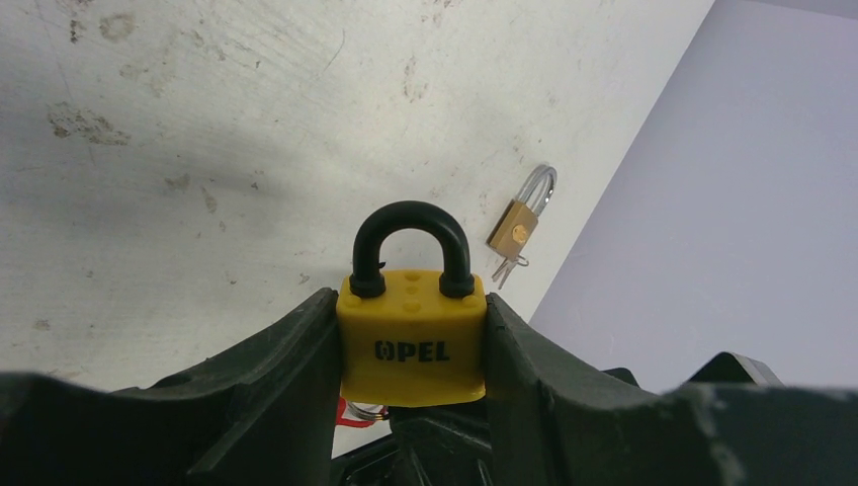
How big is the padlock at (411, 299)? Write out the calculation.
Physical size: about 6.1 cm
Edges: (411, 201), (411, 406)
Size in pixels = 406 - 201 = 205 px
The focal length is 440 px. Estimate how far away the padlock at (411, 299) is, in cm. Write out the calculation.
Depth = focal length * physical size / size in pixels = 440 * 6.1 / 205 = 13.1 cm
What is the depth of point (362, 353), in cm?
12.4
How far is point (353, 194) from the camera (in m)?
0.246
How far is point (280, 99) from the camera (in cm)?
18.3
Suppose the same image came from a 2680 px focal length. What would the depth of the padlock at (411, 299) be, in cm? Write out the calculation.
Depth = focal length * physical size / size in pixels = 2680 * 6.1 / 205 = 79.7 cm
